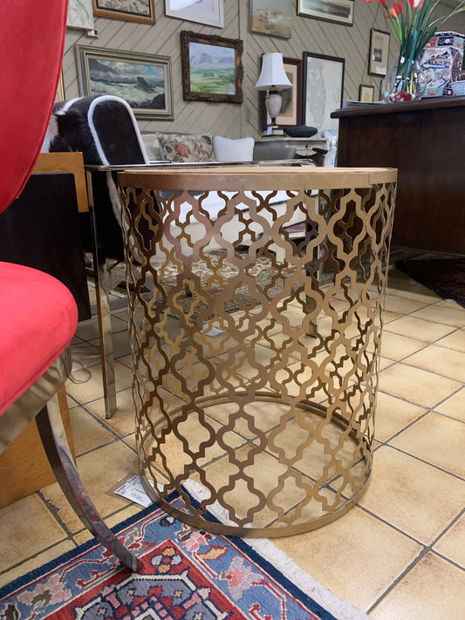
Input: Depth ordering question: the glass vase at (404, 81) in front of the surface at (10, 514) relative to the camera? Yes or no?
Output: no
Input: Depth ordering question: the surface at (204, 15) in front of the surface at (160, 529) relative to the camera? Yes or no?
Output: no
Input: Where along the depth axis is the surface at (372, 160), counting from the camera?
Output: 12.6 ft
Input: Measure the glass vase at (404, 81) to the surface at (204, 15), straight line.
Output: 7.7 ft
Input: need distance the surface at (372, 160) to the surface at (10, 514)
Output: 8.8 ft
